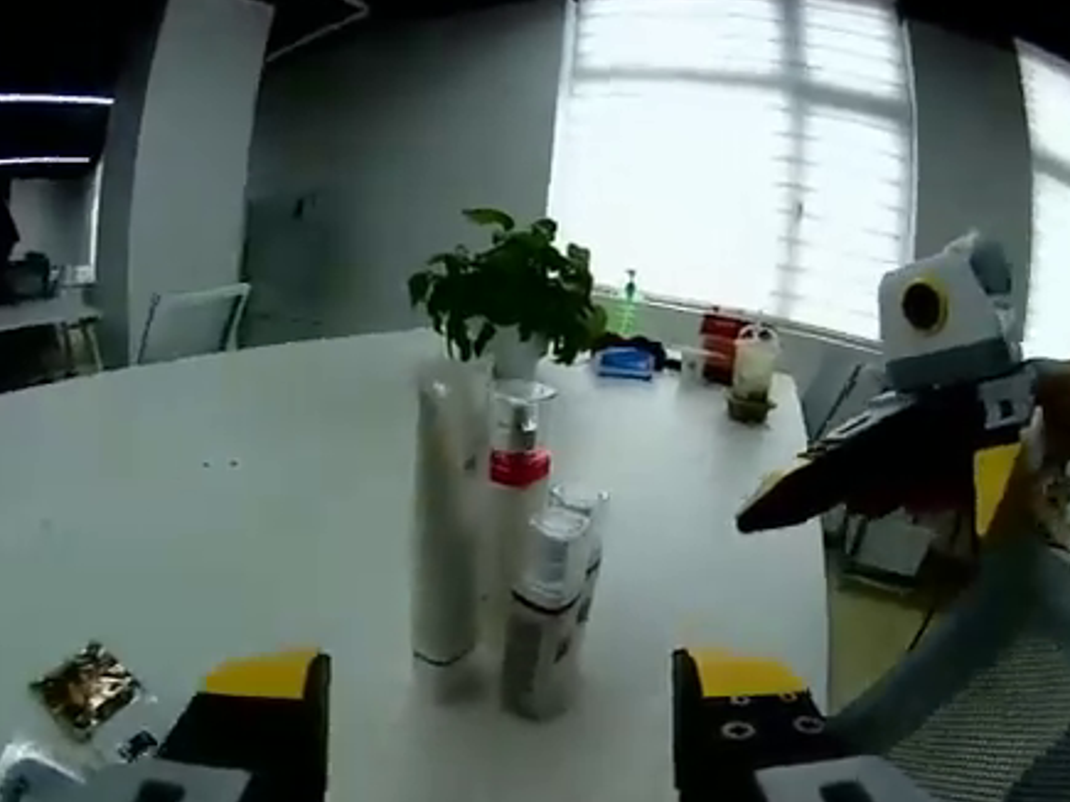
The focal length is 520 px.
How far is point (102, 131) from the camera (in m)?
3.39
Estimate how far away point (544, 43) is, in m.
2.26
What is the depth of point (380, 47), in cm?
270.2
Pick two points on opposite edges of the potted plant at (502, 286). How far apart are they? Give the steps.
True size ≈ 32.2 cm
Opposite edges: (456, 247), (579, 352)
Size in the image = √((579 − 456)² + (352 − 247)²) = 162 px
